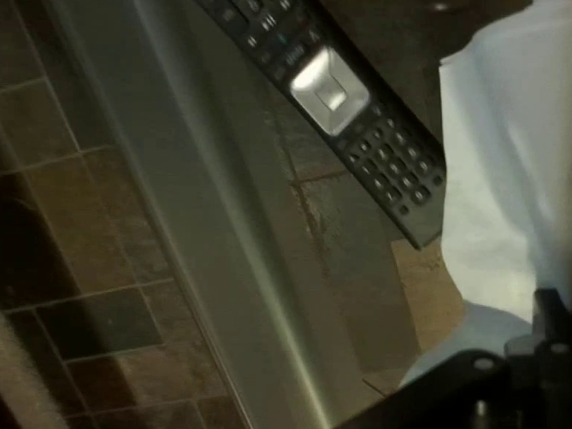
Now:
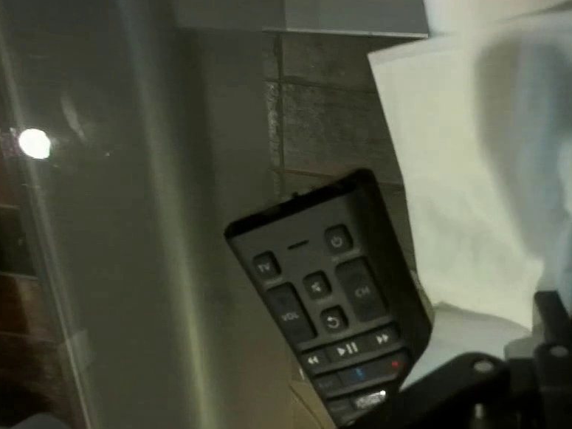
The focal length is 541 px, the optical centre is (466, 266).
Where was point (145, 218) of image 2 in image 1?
[147, 45]
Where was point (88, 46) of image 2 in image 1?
out of view
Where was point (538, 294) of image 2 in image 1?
moved
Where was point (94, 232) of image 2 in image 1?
[119, 65]
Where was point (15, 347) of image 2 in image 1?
[129, 419]
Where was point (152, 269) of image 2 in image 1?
[162, 83]
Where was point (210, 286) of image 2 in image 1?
[202, 86]
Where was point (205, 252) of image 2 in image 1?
[192, 61]
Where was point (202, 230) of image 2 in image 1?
[185, 44]
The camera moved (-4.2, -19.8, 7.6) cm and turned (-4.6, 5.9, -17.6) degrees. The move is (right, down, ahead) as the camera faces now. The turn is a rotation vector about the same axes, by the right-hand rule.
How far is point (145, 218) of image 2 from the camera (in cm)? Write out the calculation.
Same point in image 1: (147, 45)
Lens distortion: small
Corrected for the turn = (147, 45) rotated by (4.6, -5.9, 17.6) degrees = (151, -130)
Disparity in y = -130 - 218 = -348 px
Pixels from centre = -130 - 266 = -396 px
Depth = (focal length * move down - pixels from centre * move ahead) / disparity = (541 * (-19.8) - (-396) * 7.6) / (-348) = (-10711.8 - (-3009.6)) / (-348) = -7702.2 / (-348) = 22.1 cm
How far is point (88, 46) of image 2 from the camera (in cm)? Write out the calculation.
Same point in image 1: out of view, so can't triangulate
Depth ~ 19.5 cm
